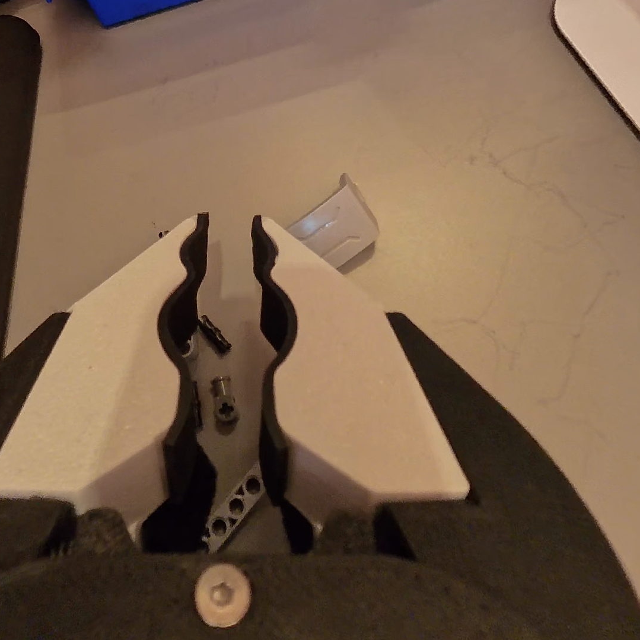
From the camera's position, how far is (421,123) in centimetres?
20.8

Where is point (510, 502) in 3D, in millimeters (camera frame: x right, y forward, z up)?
(23, 71, -23)

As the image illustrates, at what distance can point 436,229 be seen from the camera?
0.193 m

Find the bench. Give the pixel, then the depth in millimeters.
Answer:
[461,220], 194 millimeters

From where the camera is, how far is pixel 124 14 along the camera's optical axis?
22.5 centimetres

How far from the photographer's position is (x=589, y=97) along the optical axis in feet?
0.689

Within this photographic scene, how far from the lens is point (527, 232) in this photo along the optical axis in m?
0.192

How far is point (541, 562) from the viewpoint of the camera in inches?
2.61

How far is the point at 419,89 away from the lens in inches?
8.41

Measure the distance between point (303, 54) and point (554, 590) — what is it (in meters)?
0.227

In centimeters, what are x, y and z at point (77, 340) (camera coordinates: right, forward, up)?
(-4.5, 8.1, -0.3)

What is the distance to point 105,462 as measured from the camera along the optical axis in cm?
6.4
